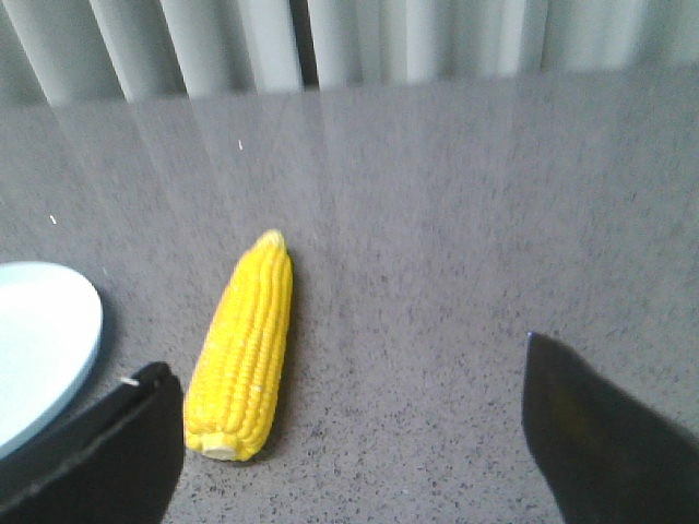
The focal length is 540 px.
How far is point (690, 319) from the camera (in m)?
0.36
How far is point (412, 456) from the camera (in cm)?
30.5
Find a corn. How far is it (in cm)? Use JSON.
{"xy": [234, 388], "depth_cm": 29.6}
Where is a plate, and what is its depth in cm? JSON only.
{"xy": [49, 302], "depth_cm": 41.9}
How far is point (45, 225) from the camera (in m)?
0.51
